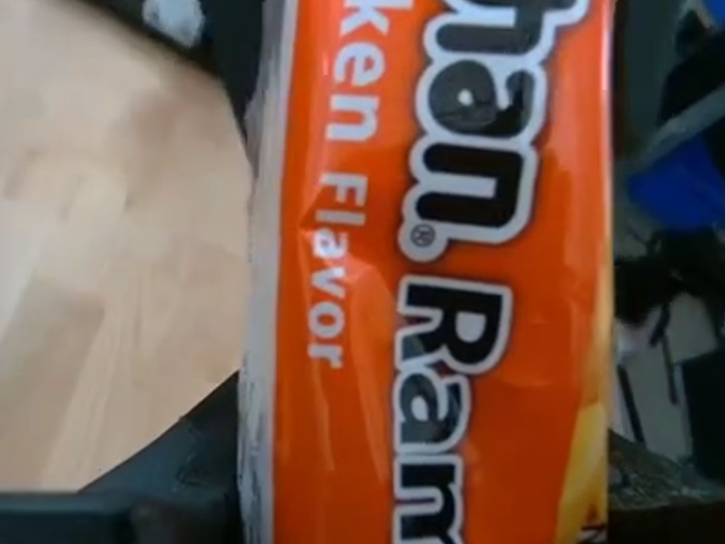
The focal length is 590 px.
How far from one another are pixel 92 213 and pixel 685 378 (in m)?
2.613

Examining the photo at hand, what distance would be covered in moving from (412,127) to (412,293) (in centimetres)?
1.6

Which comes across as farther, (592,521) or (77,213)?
(77,213)

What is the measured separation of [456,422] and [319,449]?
0.013 m

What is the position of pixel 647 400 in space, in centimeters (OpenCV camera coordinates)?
(112.1, 51.0, 244.0)

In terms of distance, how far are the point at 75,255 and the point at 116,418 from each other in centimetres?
11.3

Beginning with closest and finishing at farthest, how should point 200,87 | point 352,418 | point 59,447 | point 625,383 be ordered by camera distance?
point 352,418, point 59,447, point 200,87, point 625,383

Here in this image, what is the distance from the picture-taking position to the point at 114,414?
0.336 meters

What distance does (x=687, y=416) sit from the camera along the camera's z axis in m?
2.421

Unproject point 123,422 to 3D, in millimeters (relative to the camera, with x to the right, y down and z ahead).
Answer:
(-141, 89, 337)

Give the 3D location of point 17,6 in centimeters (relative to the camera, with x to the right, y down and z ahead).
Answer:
(-27.8, -21.4, 45.3)

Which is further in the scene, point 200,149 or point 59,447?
point 200,149

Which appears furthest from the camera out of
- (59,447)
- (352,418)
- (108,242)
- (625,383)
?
(625,383)

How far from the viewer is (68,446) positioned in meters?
0.312

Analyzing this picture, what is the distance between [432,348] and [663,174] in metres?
2.435

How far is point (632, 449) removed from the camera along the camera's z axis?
0.232 feet

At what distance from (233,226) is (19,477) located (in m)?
0.247

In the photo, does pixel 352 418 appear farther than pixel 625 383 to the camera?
No

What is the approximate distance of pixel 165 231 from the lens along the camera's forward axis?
1.417ft

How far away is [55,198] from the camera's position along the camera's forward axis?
38.7cm

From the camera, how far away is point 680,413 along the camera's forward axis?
2536 millimetres

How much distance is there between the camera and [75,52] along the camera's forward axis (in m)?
0.469

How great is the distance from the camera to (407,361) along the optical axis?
0.056 m
